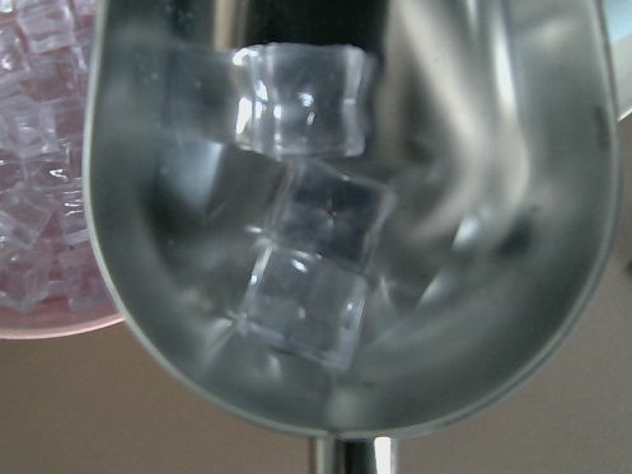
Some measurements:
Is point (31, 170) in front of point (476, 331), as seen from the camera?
no
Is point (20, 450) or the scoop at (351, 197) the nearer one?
the scoop at (351, 197)
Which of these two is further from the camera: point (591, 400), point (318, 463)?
point (591, 400)
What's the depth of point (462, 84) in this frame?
14.4 cm
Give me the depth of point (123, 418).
30.2 cm
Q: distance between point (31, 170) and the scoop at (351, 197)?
19.8 cm
